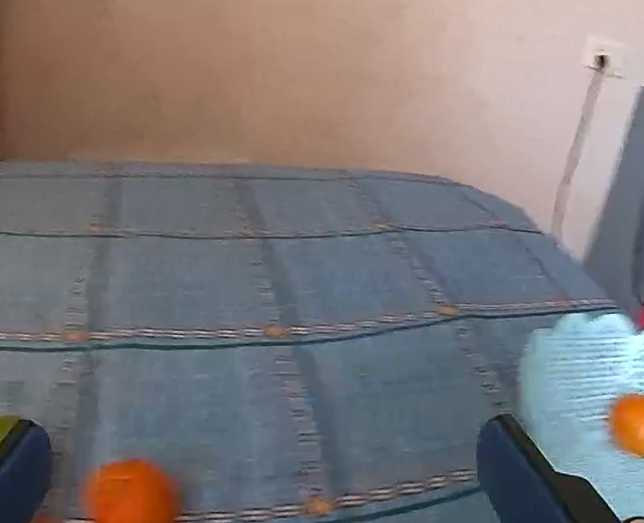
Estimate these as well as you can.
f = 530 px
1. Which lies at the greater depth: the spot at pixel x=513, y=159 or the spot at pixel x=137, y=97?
the spot at pixel x=513, y=159
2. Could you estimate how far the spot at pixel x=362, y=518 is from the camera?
approximately 23.3cm
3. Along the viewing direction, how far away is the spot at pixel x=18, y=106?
approximately 101.6cm
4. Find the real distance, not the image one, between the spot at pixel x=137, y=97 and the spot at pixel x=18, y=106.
approximately 28.0cm
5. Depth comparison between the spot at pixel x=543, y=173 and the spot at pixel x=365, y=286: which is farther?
the spot at pixel x=543, y=173
